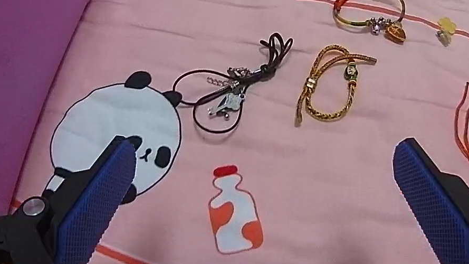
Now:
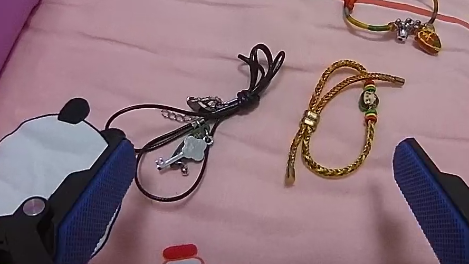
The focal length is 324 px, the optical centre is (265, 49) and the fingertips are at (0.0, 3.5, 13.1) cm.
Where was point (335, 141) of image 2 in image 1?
[327, 97]
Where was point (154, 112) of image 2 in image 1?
[203, 78]
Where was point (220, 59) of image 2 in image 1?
[245, 44]
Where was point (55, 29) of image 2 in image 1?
[109, 21]
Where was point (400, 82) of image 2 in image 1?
[373, 61]
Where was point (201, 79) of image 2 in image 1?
[232, 56]
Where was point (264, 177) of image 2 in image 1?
[280, 120]
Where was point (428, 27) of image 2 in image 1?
[396, 24]
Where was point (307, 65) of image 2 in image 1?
[308, 48]
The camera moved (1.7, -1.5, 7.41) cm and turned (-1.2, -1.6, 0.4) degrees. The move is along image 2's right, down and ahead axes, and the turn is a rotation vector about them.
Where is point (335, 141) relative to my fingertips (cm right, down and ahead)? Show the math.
Same point in image 1: (327, 97)
Lens distortion: small
Corrected for the turn = (327, 97) rotated by (1.2, 1.6, -0.4) degrees = (337, 90)
Shift in y = 90 − 141 = -51 px
Pixels from centre = 90 − 49 = 41 px
Depth = (focal length × move down − pixels from centre × move ahead) / shift = (324 × (-1.5) − 41 × 7.41) / (-51) = (-486 − 303.81) / (-51) = -789.81 / (-51) = 15.5 cm
Right of the camera ≈ 3.5 cm
Down from the camera ≈ 4.6 cm
Offset = (right, down, depth) − fingertips = (3.5, 4.6, 15.5) − (0.0, 3.5, 13.1) = (3.5, 1.1, 2.4) cm
Between the fingers? no
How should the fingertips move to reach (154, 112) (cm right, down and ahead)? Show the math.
Same point in image 1: (203, 78)
Lens distortion: too large to triangulate
Estimated depth ≈ 15.4 cm
Right of the camera ≈ -5.6 cm
Down from the camera ≈ 3.2 cm
Offset = (right, down, depth) − fingertips = (-5.6, 3.2, 15.4) − (0.0, 3.5, 13.1) = (-5.6, -0.3, 2.3) cm
Between the fingers? no
